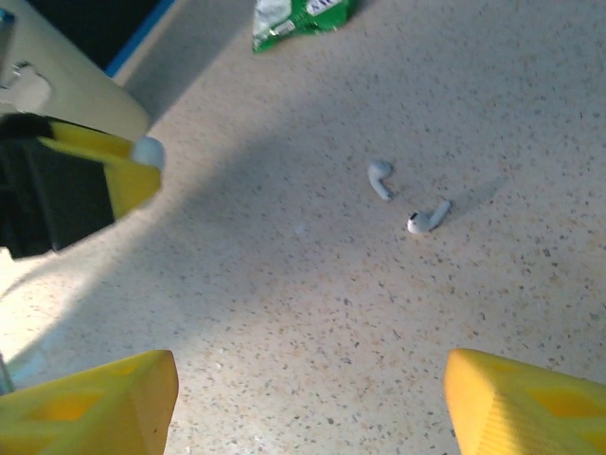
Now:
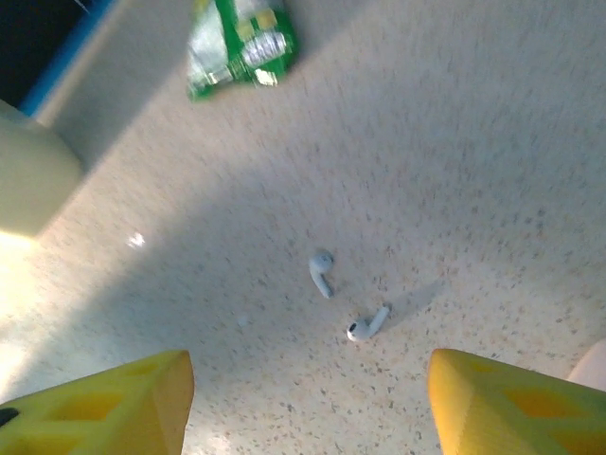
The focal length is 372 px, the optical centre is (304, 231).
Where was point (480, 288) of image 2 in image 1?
[545, 179]
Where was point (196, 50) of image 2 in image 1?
[261, 7]
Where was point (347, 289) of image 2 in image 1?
[405, 192]
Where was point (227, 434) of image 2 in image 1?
[281, 330]
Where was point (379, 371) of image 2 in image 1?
[439, 261]
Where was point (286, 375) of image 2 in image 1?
[343, 273]
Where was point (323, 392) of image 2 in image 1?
[381, 285]
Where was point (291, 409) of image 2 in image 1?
[347, 303]
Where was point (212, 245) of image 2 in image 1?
[271, 168]
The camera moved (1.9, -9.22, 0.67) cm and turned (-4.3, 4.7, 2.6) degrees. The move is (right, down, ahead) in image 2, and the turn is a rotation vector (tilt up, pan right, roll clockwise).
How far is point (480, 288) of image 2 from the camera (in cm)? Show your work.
Same point in image 1: (545, 179)
Lens distortion: small
Without the rotation = (545, 179) rotated by (4.3, -4.7, -2.6) degrees = (504, 143)
Disparity in y = 143 − 288 = -145 px
Pixels from centre = 143 − 231 = -88 px
Depth = (focal length × move down − pixels from centre × move ahead) / disparity = (372 × (-9.22) − (-88) × 0.67) / (-145) = (-3429.84 − (-58.96)) / (-145) = -3370.88 / (-145) = 23.2 cm
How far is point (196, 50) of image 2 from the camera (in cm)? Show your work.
Same point in image 1: (261, 7)
Lens distortion: small
Without the rotation = (261, 7) rotated by (4.3, -4.7, -2.6) degrees = (215, -34)
Disparity in y = -34 − 50 = -84 px
Pixels from centre = -34 − 231 = -265 px
Depth = (focal length × move down − pixels from centre × move ahead) / disparity = (372 × (-9.22) − (-265) × 0.67) / (-84) = (-3429.84 − (-177.55)) / (-84) = -3252.29 / (-84) = 38.7 cm
